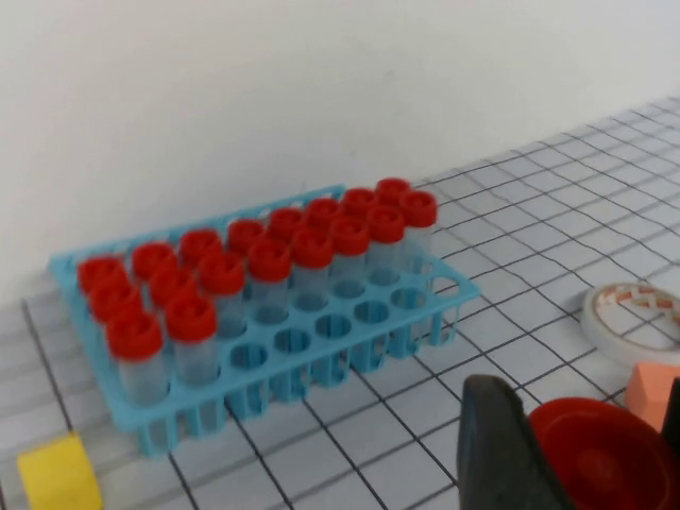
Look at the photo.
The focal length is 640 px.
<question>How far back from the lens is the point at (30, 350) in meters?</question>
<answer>0.517 meters</answer>
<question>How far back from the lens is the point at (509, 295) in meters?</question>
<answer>0.583 meters</answer>
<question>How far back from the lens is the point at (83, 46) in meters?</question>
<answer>0.471 meters</answer>
